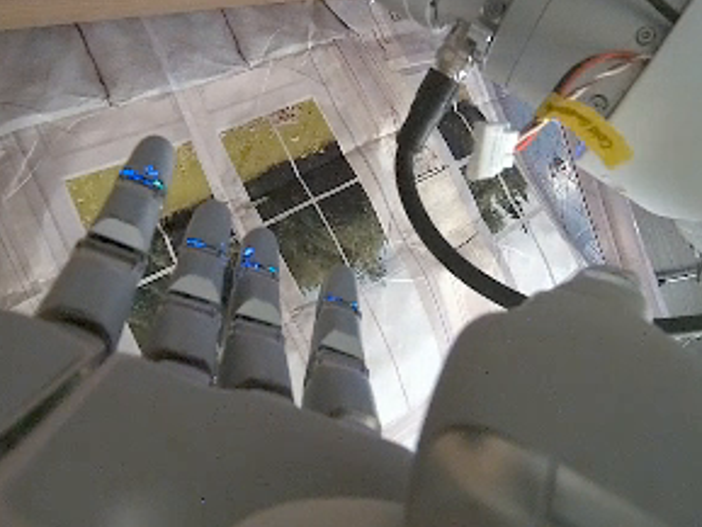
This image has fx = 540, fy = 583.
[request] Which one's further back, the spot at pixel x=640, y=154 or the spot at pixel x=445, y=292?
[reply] the spot at pixel x=445, y=292
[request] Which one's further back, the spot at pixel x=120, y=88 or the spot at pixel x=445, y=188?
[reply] the spot at pixel x=445, y=188
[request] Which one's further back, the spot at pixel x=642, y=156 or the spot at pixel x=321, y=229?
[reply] the spot at pixel x=321, y=229
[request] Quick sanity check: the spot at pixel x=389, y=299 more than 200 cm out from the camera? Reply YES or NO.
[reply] NO
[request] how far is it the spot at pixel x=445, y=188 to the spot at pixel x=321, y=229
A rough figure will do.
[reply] 23 cm
